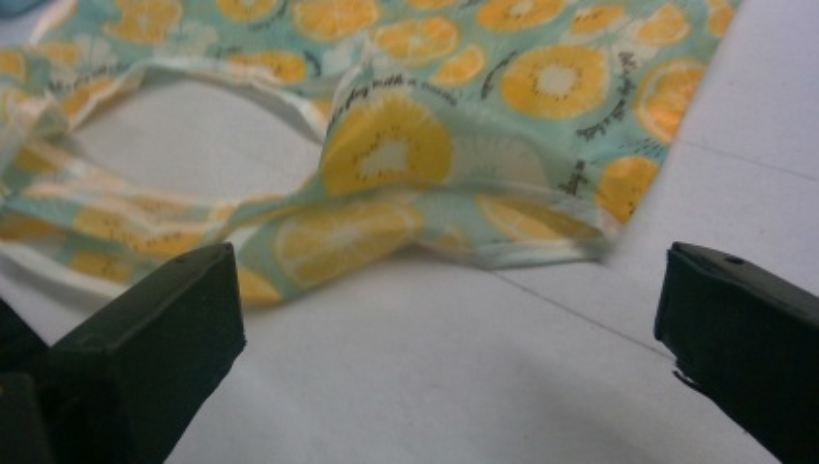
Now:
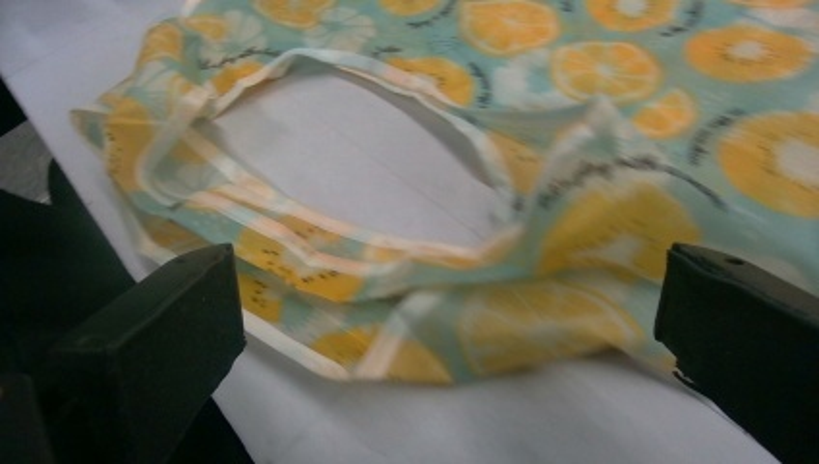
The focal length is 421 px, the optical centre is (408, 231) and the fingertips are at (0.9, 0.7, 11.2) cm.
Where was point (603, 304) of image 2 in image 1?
[394, 206]
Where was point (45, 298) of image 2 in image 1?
out of view
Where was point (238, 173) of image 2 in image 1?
[88, 171]
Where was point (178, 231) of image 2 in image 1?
[23, 222]
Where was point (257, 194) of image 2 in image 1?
[107, 185]
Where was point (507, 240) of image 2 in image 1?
[311, 172]
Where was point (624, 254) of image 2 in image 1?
[400, 159]
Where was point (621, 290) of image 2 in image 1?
[414, 196]
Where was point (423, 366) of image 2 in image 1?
[253, 288]
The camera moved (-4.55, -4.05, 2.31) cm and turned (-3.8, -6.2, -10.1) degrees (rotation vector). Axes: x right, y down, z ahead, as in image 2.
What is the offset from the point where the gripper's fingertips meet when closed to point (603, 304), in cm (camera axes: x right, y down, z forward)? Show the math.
Same point in image 1: (394, 206)
Lens distortion: small
Without the rotation = (394, 206) rotated by (3.8, 6.2, 10.1) degrees = (447, 180)
Disparity in x = 447 - 603 = -156 px
Pixels from centre = 447 - 408 = 39 px
Depth = (focal length * move right - pixels from centre * move ahead) / disparity = (421 * (-4.55) - 39 * 2.31) / (-156) = (-1915.55 - 90.09) / (-156) = -2005.64 / (-156) = 12.9 cm
Right of the camera = (x - centre x) * depth / focal length = (603 - 408) * 12.9 / 421 = 6.0 cm
Down from the camera = (y - centre y) * depth / focal length = (304 - 231) * 12.9 / 421 = 2.2 cm
Offset = (right, down, depth) - fingertips = (6.0, 2.2, 12.9) - (0.9, 0.7, 11.2) = (5.1, 1.5, 1.7) cm
Would closing now pinch that exact spot? no
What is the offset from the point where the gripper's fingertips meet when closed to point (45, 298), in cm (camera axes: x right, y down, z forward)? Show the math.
Same point in image 1: out of view, so can't triangulate
Estimated depth: about 21.5 cm
Right of the camera: about -18.7 cm
Down from the camera: about 3.5 cm
Offset = (right, down, depth) - fingertips = (-18.7, 3.5, 21.5) - (0.9, 0.7, 11.2) = (-19.6, 2.8, 10.3) cm
Would closing now pinch that exact spot? no
